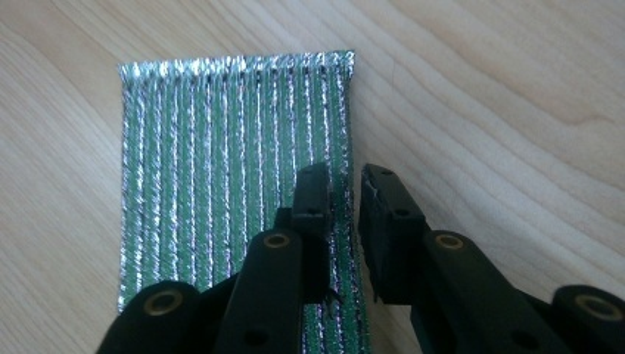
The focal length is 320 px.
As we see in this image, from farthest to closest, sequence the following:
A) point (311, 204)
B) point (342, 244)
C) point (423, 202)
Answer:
1. point (423, 202)
2. point (342, 244)
3. point (311, 204)

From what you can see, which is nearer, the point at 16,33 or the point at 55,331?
the point at 55,331

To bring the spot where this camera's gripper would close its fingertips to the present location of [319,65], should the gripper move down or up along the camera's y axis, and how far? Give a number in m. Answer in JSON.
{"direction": "up", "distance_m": 0.050}

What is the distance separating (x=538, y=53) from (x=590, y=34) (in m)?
0.024

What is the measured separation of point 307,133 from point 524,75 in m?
0.096

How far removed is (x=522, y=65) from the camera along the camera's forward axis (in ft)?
0.440

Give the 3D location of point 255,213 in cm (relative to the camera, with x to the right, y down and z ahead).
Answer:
(-2.0, 1.3, 11.2)

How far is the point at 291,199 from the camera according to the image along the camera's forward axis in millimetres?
112

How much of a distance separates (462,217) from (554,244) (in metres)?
0.036

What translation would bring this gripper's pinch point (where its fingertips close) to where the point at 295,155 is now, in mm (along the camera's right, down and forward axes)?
(-15, -14, 3)

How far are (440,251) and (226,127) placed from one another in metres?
0.096

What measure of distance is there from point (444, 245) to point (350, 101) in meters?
0.076

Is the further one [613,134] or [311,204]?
[613,134]

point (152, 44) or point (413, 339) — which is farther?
point (152, 44)

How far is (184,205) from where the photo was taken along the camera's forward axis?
0.128 m

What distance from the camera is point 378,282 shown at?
0.080 meters

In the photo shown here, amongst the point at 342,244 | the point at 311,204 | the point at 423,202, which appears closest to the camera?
the point at 311,204

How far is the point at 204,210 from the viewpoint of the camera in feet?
0.419

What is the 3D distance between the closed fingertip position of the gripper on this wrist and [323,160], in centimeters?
1.3

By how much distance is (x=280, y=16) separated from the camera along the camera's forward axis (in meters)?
0.141

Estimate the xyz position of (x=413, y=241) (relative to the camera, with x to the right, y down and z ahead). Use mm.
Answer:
(23, 15, 74)

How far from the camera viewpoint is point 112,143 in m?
0.134

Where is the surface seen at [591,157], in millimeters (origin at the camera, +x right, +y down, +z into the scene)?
(112, -8, 127)

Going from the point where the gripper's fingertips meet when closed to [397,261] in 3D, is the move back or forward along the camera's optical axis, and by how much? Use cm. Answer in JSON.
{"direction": "back", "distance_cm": 3.7}

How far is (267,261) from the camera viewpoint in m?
0.064

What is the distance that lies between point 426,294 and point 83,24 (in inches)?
6.91

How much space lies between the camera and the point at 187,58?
0.139 metres
